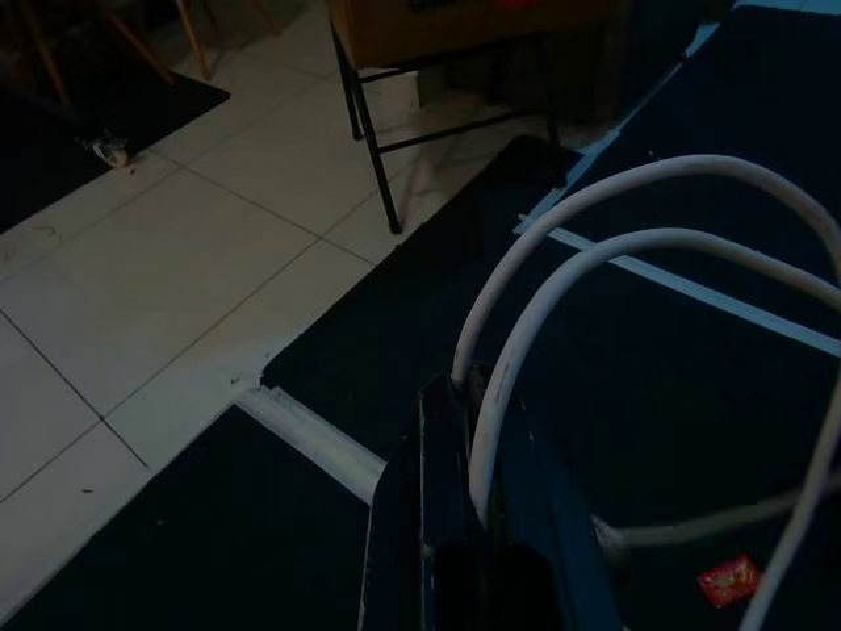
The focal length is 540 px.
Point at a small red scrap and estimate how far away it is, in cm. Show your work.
Pixel: (723, 579)
Endpoints: (706, 594), (756, 568)
Size in the image = sqrt((756 - 706)**2 + (594 - 568)**2) = 56 px
Actual size ~ 6.8 cm
Depth = focal length * actual size / size in the image = 540 * 6.8 / 56 = 65.6 cm
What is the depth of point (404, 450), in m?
0.082
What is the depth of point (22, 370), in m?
1.056
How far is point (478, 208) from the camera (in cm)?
117.7
